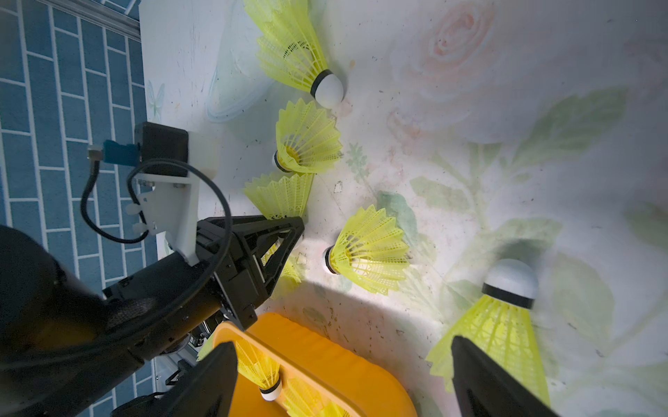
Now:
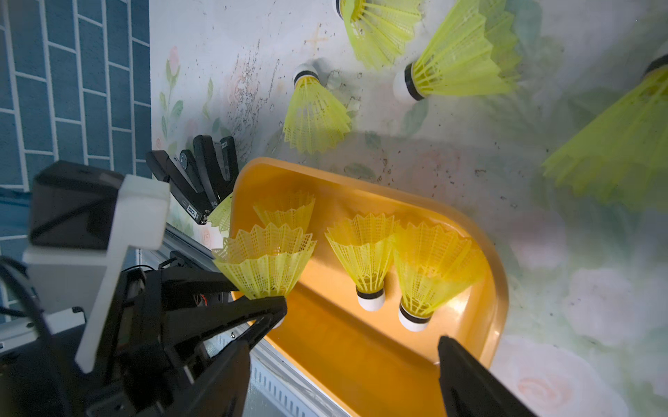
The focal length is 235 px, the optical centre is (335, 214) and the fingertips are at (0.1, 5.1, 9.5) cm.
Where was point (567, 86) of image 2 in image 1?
[444, 274]
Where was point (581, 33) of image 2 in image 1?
[443, 236]
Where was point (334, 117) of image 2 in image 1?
[289, 266]
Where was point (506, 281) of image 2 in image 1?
out of view
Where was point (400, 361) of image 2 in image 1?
out of view
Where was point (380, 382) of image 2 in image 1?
out of view
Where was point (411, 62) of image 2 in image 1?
[335, 236]
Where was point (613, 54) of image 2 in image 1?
[467, 256]
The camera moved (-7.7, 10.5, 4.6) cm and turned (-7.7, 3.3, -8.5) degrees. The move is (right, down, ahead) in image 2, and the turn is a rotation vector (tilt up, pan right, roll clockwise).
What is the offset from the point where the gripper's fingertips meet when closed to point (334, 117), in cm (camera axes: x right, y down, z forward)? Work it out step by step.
Same point in image 1: (289, 266)
Lens distortion: small, but non-square pixels can throw off triangulation
Depth by eye ≈ 22.6 cm
Right of the camera ≈ -0.1 cm
Down from the camera ≈ -8.8 cm
Offset = (right, down, depth) - fingertips = (-0.1, -8.8, 22.6) - (0.1, 5.1, 9.5) = (-0.2, -13.9, 13.1) cm
If I closed now, would that point be between the fingertips? no
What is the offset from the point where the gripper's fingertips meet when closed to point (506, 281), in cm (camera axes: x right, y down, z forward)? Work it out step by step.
Same point in image 1: out of view, so can't triangulate
Depth by eye ≈ 12.1 cm
Right of the camera ≈ 8.8 cm
Down from the camera ≈ 3.2 cm
Offset = (right, down, depth) - fingertips = (8.8, 3.2, 12.1) - (0.1, 5.1, 9.5) = (8.7, -1.9, 2.6) cm
If I closed now, would that point be between the fingertips? no
